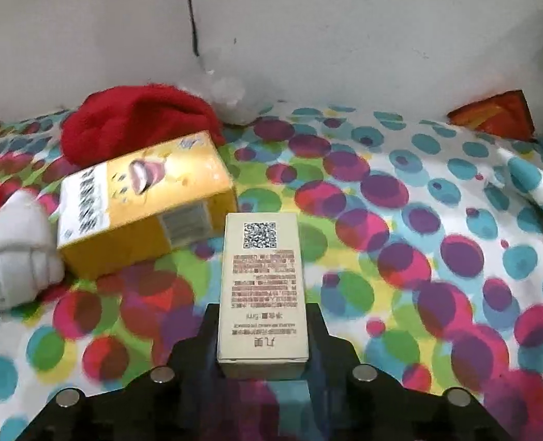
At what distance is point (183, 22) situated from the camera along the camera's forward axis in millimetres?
200

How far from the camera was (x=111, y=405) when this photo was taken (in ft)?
0.217

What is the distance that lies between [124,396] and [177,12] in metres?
0.239

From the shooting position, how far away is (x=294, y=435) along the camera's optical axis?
9.5cm

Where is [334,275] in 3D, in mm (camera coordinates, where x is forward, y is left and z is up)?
(140, -28, -24)

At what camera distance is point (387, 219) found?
162 mm

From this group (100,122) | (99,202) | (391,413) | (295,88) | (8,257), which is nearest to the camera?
(391,413)

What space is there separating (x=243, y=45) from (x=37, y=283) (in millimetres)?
206

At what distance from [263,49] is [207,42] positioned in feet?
0.141

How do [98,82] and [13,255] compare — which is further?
[98,82]

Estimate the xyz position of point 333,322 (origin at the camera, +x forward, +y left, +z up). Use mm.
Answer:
(125, -26, -42)

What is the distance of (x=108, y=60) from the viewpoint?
22.3cm

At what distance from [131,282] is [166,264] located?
0.019 metres

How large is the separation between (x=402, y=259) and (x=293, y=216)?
6.2 cm

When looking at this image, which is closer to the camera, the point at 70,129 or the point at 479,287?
the point at 479,287

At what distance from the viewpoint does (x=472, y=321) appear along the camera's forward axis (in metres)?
0.121

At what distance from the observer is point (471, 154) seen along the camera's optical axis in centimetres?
20.3

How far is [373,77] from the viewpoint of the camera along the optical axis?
220 mm

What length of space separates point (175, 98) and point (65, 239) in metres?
0.092

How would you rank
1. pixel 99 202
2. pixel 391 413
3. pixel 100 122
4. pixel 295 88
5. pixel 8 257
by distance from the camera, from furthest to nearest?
pixel 295 88
pixel 100 122
pixel 99 202
pixel 8 257
pixel 391 413

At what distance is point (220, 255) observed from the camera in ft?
0.485

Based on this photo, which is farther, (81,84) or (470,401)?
(81,84)

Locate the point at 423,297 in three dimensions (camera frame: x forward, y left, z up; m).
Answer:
(0.131, -0.070, -0.034)
